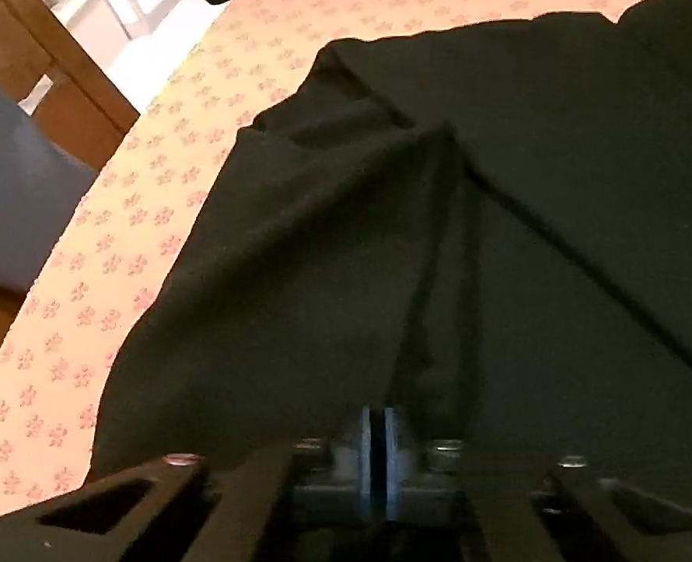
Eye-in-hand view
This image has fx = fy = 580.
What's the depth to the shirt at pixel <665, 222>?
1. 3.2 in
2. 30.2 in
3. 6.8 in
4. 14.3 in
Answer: 3
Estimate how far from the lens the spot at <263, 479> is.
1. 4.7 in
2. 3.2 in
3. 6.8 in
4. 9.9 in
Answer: 2
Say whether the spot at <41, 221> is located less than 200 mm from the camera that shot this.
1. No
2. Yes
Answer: 1
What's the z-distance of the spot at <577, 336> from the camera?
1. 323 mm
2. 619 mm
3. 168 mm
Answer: 3
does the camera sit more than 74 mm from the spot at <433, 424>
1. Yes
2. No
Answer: 1
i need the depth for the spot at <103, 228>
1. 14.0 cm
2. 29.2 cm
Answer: 2
